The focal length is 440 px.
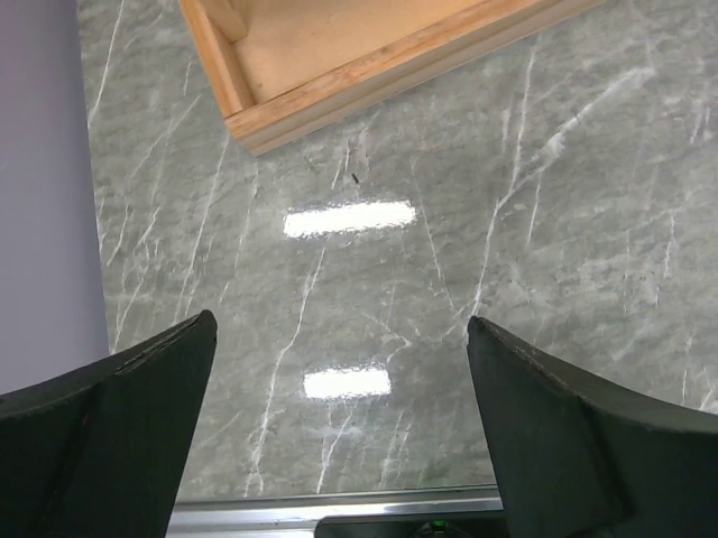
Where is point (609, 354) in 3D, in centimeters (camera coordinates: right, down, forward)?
(19.5, 6.4, 33.6)

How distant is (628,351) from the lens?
13.16 inches

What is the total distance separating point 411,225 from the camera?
1.159 ft

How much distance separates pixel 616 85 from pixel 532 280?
0.539 feet

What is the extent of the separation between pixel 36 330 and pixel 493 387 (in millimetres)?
355

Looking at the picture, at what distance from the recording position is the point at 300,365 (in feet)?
1.190

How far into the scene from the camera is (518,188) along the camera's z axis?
0.344 meters

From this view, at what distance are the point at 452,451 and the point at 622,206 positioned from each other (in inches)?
9.14

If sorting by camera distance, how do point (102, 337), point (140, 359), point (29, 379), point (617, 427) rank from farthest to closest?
point (102, 337) > point (29, 379) > point (140, 359) > point (617, 427)

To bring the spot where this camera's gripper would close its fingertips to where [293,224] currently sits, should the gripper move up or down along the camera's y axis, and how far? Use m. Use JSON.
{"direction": "up", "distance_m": 0.057}

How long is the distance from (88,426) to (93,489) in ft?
0.041

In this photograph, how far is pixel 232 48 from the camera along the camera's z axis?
0.365m

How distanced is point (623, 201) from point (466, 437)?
22.1cm

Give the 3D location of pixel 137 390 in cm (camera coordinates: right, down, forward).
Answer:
(-4.9, 2.7, 9.8)

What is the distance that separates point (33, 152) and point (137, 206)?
84 millimetres

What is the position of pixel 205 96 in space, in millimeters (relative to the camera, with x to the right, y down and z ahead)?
(-130, -150, 373)

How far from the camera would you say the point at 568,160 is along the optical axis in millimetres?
340

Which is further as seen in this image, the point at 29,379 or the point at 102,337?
the point at 102,337

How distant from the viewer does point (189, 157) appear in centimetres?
37.4

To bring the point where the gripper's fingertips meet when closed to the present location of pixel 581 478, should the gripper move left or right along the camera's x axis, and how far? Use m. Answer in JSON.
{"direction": "right", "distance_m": 0.043}

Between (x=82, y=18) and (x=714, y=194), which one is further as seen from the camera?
(x=82, y=18)

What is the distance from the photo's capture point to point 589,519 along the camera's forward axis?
0.073 metres

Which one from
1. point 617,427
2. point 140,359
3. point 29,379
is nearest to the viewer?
point 617,427

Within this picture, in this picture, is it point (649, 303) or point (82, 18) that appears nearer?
point (649, 303)

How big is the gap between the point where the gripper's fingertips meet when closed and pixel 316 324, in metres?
0.215

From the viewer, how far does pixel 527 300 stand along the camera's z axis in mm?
343

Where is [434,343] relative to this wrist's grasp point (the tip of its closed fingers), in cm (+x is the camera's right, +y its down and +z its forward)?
(6.8, 4.0, 20.1)
